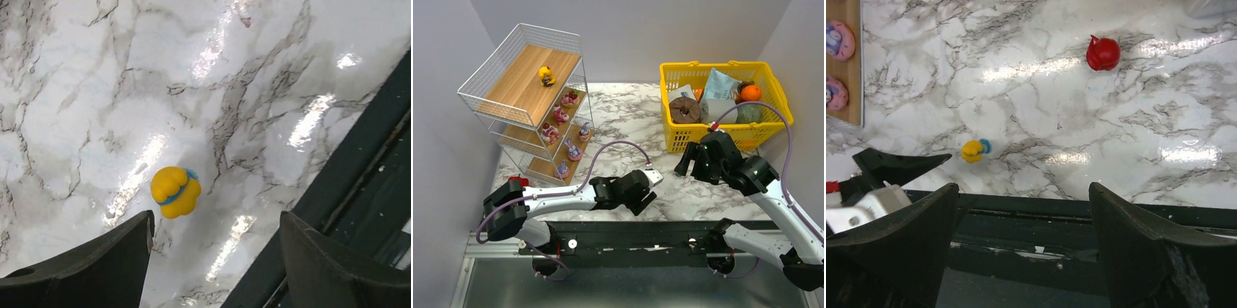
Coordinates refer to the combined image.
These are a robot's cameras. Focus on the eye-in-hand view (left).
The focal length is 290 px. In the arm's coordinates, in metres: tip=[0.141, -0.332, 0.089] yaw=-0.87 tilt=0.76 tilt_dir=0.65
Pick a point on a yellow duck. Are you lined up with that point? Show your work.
Yellow duck: pixel (175, 192)
Spot straight below the gripper: (215, 194)
Gap right in the picture ≈ -0.024 m
Gap up in the picture ≈ 0.011 m
Picture right, in the arm's axes = (cos(yaw), sin(yaw)) = (cos(-0.87), sin(-0.87)) = (0.645, -0.764)
Picture up, in the arm's axes = (-sin(yaw), cos(yaw)) = (0.764, 0.645)
Move = gap right * picture right + gap up * picture up = -0.024 * (0.645, -0.764) + 0.011 * (0.764, 0.645) = (-0.007, 0.025) m
Target = tip + move = (0.141, -0.332) + (-0.007, 0.025) = (0.134, -0.307) m
Length of the move = sqrt((-0.007)^2 + 0.025^2) = 0.026 m
Lined up (within 0.02 m)? 0.026 >= 0.02, so no
